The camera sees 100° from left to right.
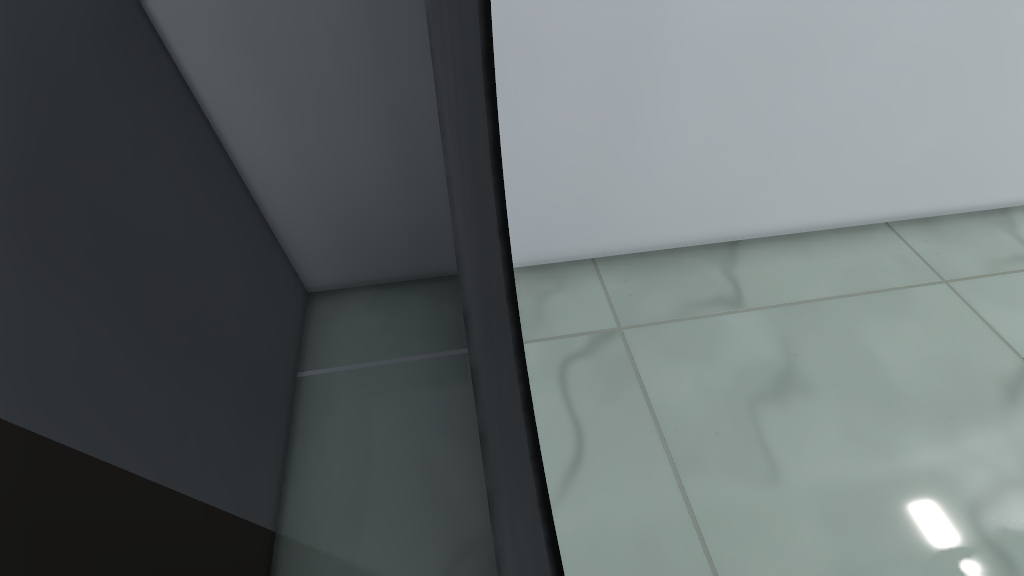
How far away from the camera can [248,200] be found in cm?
35.1

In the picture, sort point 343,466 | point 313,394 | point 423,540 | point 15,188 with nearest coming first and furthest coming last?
1. point 15,188
2. point 423,540
3. point 343,466
4. point 313,394

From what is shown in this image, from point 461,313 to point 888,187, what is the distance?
50.4 centimetres

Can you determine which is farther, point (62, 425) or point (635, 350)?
point (635, 350)

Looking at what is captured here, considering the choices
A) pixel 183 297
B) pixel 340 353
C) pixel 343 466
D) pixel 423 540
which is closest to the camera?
pixel 183 297

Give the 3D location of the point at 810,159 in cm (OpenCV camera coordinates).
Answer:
(30.1, -13.0, 43.9)

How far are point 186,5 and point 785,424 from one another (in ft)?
1.75

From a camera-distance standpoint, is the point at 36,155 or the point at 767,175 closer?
the point at 36,155

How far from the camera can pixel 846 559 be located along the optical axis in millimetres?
323

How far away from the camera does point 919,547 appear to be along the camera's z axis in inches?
12.94

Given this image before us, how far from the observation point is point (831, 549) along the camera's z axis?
12.86 inches

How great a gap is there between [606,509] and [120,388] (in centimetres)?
31.7

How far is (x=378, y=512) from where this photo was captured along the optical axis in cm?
33.6

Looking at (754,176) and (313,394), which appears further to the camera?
(754,176)

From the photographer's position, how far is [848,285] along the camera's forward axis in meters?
0.48

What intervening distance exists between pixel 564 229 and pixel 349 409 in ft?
0.89

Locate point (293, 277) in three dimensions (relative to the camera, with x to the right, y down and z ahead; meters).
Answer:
(-0.215, -0.010, 0.427)

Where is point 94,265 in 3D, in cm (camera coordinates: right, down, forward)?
(-18.5, -1.0, 19.3)

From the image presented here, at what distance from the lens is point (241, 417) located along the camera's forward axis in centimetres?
29.9

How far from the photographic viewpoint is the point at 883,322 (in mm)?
455

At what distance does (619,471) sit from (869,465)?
212mm

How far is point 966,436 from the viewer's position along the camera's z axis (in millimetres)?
382

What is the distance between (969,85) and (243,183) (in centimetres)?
64.5
